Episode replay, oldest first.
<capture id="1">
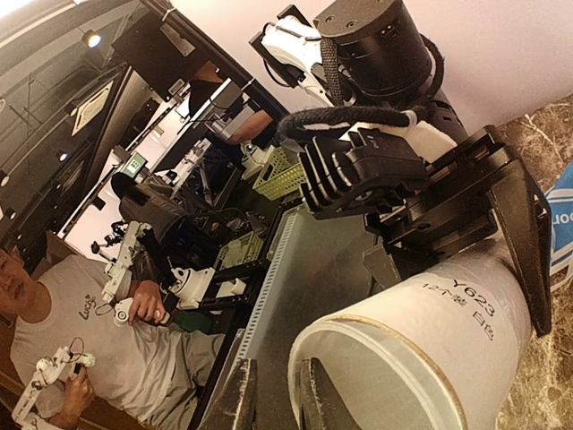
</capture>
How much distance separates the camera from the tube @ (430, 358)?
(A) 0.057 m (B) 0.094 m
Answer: A
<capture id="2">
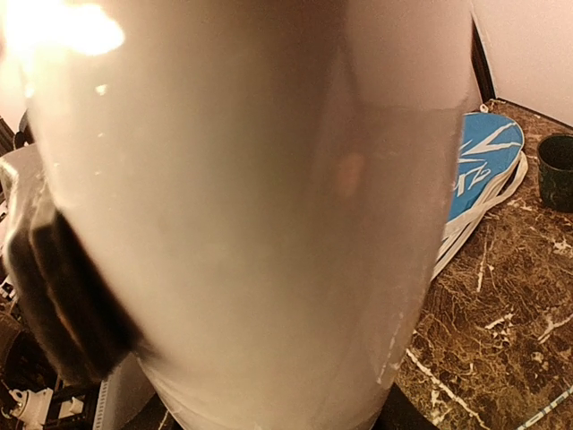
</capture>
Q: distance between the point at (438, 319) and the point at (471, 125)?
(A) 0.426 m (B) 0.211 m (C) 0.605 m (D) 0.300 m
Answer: A
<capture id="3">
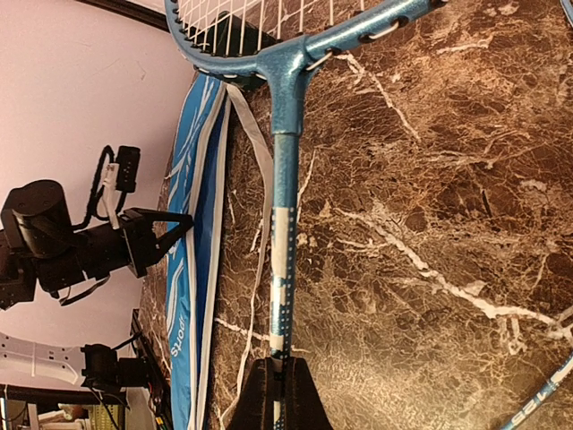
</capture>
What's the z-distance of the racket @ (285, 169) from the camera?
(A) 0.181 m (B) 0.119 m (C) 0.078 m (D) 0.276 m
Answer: C
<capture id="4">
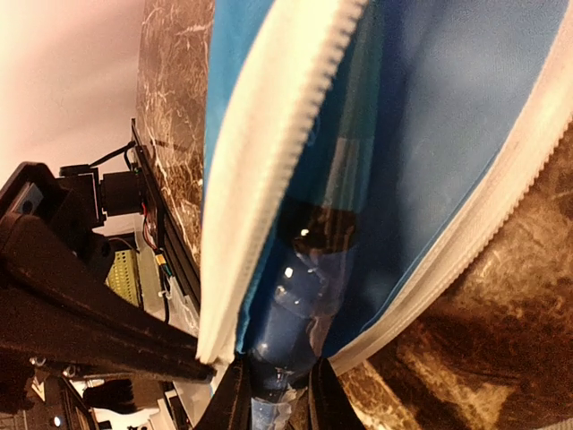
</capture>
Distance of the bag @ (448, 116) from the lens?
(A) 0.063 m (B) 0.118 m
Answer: A
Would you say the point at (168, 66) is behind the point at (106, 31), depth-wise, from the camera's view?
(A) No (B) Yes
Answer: A
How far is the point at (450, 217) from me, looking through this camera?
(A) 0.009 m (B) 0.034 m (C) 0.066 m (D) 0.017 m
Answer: C
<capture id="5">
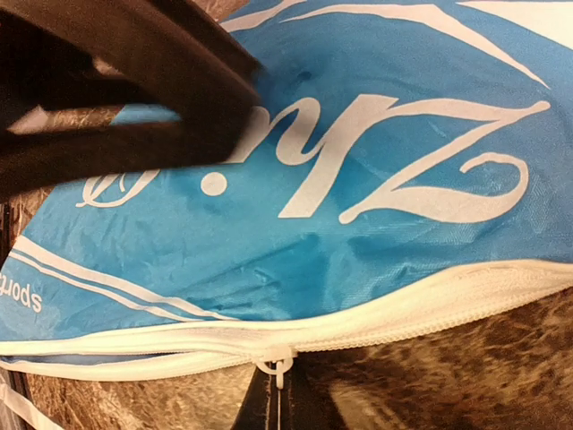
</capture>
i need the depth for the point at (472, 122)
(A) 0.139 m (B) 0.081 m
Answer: B
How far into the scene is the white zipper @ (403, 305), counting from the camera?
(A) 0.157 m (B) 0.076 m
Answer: B
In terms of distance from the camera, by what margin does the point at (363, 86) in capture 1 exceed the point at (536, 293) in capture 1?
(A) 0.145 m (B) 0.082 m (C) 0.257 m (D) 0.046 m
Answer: B
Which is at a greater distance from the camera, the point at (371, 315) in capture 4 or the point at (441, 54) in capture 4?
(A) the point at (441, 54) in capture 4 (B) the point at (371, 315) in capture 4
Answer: B
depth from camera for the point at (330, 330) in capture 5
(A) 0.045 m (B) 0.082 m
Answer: B
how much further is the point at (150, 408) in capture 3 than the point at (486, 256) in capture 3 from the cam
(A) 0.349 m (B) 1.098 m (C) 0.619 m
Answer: A
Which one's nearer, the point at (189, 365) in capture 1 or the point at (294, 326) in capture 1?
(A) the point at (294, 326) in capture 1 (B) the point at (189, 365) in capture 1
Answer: A
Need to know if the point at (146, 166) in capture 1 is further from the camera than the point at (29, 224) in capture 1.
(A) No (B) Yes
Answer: A
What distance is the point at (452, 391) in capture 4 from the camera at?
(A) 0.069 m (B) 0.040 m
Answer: A
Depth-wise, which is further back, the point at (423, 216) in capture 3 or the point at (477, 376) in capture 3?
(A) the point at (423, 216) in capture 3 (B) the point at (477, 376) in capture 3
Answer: A
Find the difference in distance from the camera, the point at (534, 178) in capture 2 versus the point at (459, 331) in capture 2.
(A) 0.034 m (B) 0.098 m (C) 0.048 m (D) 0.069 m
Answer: D
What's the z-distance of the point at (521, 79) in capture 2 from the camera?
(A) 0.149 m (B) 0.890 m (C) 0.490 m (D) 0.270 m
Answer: C
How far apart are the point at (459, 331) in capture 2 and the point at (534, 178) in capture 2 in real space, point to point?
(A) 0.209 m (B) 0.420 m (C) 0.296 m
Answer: C
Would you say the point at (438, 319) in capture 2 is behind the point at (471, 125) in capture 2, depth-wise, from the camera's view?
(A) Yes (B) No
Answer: B
